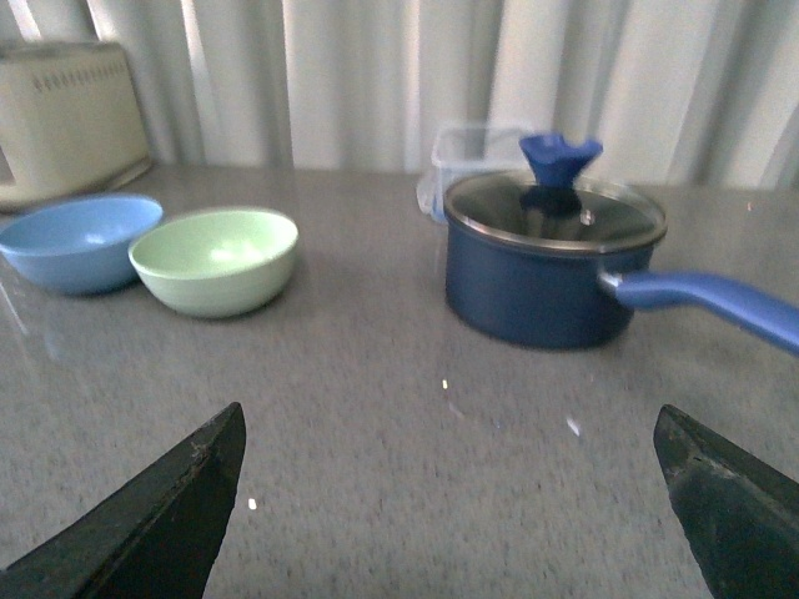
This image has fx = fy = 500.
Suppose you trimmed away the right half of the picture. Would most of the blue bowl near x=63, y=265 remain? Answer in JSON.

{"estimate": "yes"}

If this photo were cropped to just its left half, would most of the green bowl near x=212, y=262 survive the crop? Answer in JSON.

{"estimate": "yes"}

